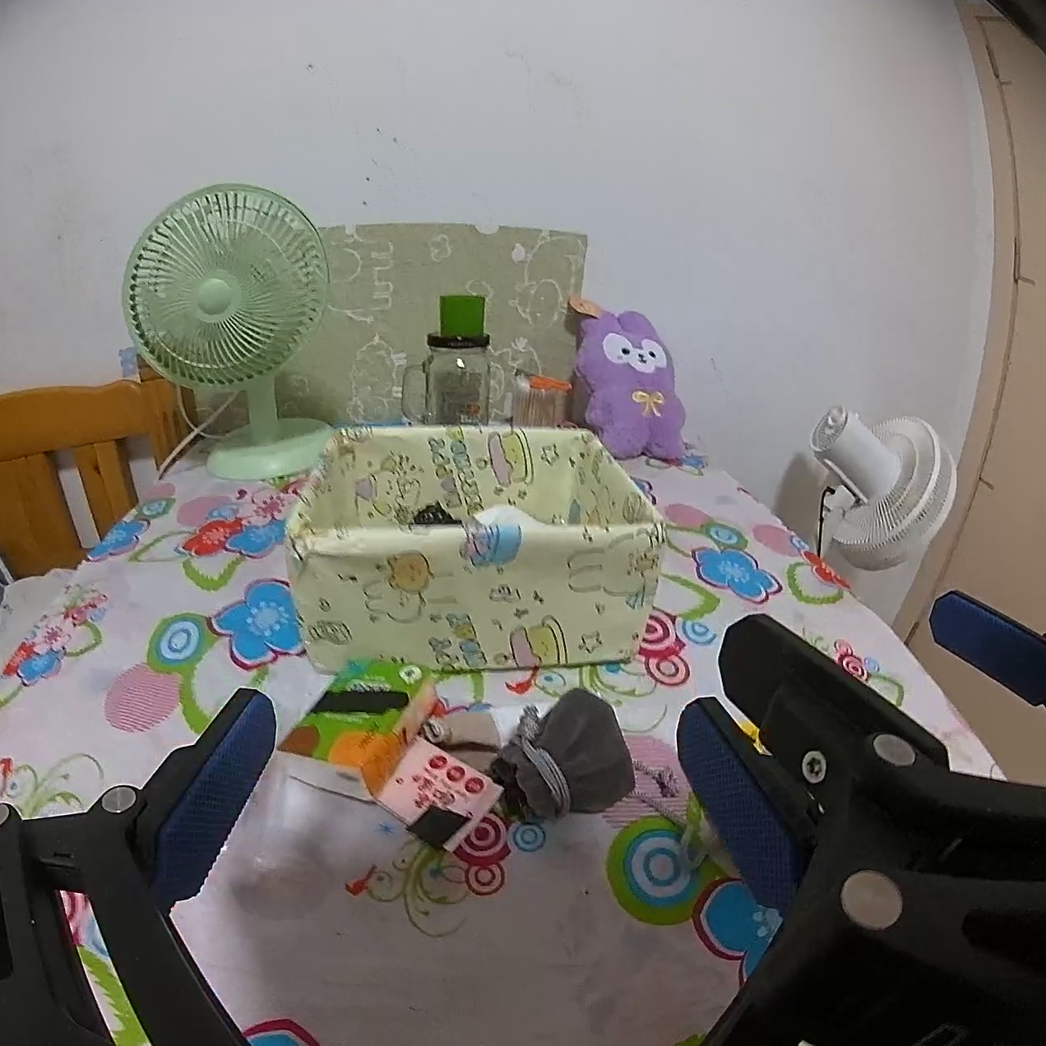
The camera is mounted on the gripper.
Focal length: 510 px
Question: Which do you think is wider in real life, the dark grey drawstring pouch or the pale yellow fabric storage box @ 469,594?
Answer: The pale yellow fabric storage box.

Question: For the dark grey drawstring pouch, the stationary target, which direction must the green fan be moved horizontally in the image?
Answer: Right.

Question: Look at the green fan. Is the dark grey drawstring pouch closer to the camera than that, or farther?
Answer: Closer.

